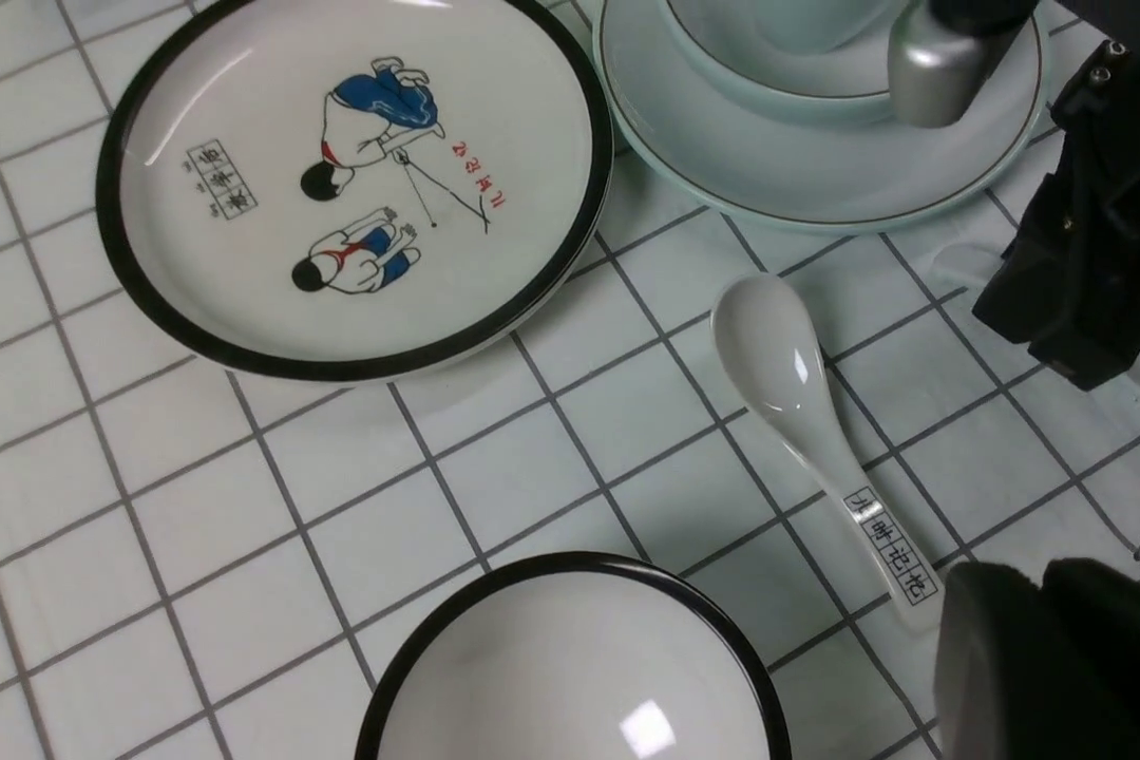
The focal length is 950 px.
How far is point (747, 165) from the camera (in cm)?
37.0
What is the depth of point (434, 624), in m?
0.258
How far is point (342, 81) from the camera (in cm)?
38.3
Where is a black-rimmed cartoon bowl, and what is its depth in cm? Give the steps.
Location: (357, 165)
Edge pixels: (97, 191), (605, 191)
Apparent size = 605 - 97 = 508 px
Actual size ≈ 18.2 cm
Distance = focal length · actual size / apparent size = 950 · 18.2 / 508 = 34.0 cm
